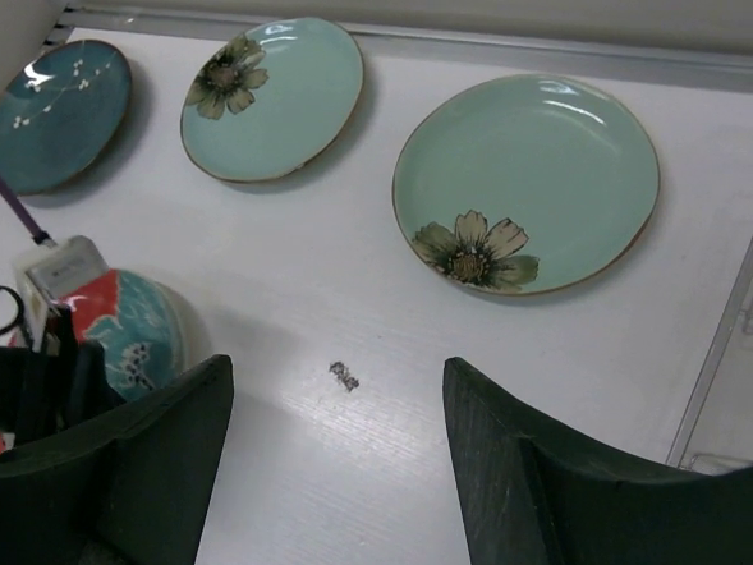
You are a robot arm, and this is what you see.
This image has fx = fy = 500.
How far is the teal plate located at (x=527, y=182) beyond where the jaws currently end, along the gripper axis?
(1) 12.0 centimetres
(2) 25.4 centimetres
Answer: 2
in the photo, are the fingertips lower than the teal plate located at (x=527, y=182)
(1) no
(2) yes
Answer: 2
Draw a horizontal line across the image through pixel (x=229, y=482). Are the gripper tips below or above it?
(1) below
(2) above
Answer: 2
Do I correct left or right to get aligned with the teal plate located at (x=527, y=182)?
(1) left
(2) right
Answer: 2
